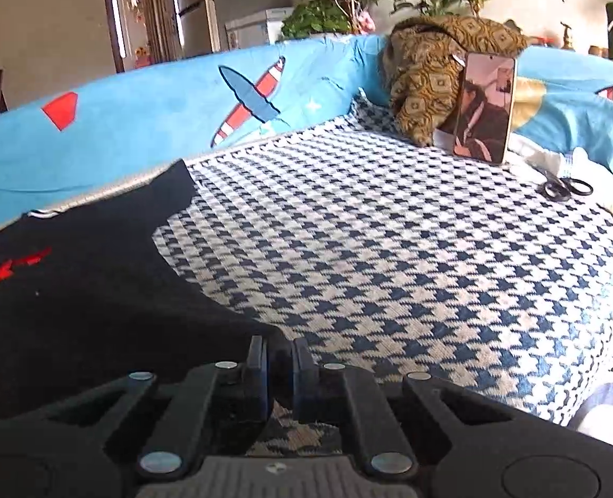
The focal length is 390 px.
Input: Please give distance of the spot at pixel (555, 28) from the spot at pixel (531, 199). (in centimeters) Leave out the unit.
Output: 117.2
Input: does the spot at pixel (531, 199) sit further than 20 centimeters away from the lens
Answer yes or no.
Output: Yes.
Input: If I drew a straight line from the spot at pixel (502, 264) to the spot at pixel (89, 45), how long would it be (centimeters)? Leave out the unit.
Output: 437.6
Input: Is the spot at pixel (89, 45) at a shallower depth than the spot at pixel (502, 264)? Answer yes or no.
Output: No.
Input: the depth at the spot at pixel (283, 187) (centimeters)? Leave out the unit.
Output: 45.4
